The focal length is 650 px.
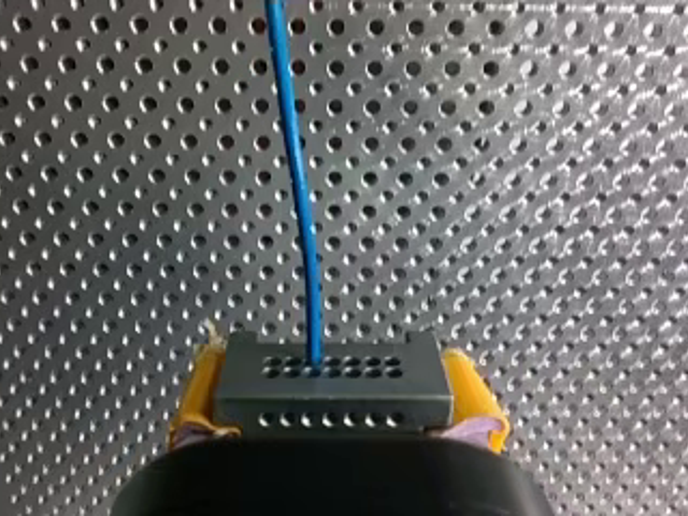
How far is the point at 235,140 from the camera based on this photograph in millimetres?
356

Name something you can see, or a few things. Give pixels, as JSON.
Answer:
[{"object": "connector", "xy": [334, 381]}, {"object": "blue cable", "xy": [302, 194]}]

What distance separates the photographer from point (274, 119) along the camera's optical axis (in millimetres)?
351

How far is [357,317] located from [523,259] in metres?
0.106

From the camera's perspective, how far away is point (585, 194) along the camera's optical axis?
374 millimetres

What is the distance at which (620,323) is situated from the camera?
410mm

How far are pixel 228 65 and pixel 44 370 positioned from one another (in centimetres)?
23.5

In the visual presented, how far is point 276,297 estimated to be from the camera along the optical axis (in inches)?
15.69

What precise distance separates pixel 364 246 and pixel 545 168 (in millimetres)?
110

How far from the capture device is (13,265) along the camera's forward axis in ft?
1.266

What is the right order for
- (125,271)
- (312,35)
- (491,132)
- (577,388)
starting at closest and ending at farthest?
(312,35), (491,132), (125,271), (577,388)

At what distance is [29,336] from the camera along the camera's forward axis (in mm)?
407

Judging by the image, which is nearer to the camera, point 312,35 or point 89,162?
point 312,35

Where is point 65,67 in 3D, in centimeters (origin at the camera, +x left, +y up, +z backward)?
(14.7, 10.0, -34.1)

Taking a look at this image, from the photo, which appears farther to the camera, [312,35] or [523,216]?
[523,216]

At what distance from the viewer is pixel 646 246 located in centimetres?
39.0

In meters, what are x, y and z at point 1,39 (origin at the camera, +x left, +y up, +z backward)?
(0.177, 0.112, -0.333)

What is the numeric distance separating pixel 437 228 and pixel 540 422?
0.536ft
